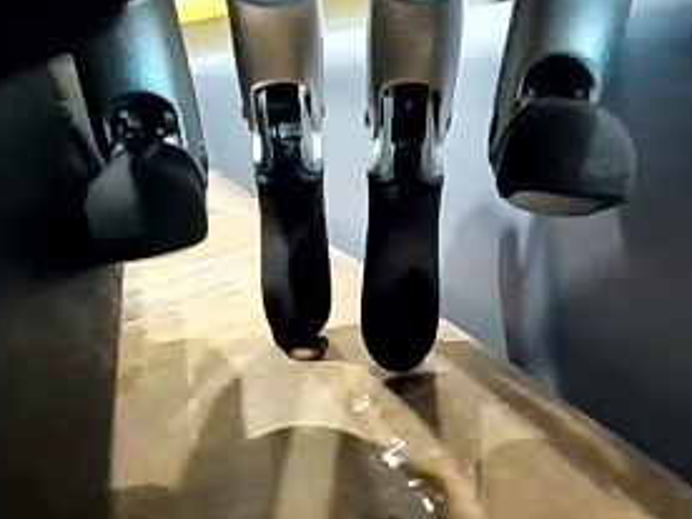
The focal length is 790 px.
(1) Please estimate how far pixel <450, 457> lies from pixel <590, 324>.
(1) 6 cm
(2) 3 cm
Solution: 1
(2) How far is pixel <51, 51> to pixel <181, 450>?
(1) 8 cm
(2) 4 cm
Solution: 1
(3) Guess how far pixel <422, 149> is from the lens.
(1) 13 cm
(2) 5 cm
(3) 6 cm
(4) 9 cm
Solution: 1
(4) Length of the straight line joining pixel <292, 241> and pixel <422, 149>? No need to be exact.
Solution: 3 cm
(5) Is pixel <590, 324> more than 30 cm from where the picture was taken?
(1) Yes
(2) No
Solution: 2
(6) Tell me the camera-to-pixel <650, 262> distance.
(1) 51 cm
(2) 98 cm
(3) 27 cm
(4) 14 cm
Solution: 4
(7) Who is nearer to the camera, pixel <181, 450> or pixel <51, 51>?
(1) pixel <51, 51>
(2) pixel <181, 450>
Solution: 1
